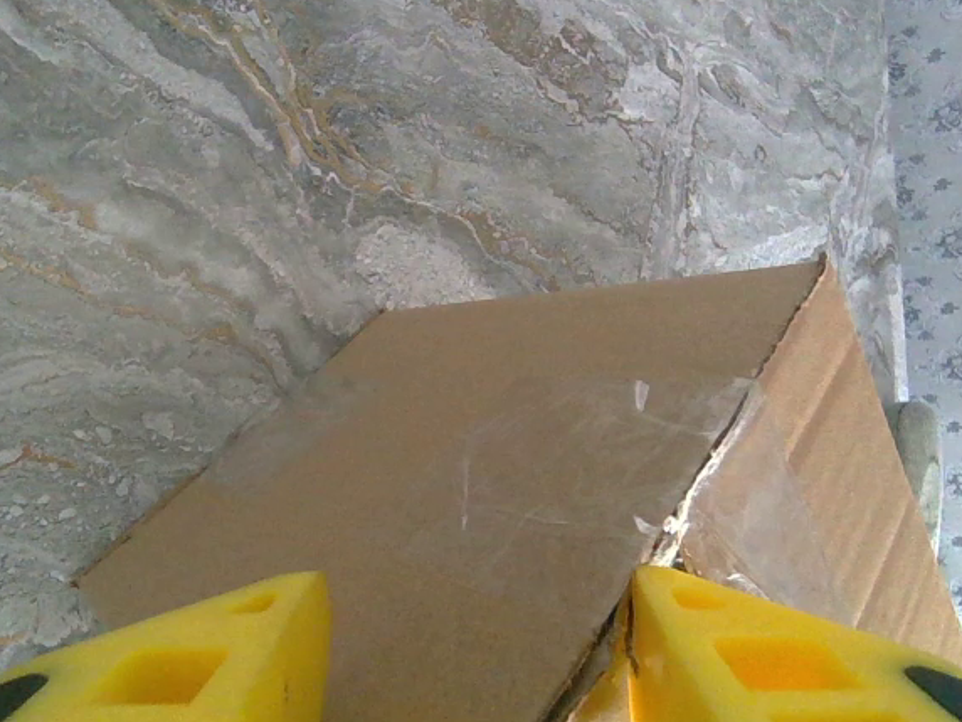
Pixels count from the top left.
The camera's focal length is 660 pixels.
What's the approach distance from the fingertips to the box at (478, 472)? 3.4 centimetres
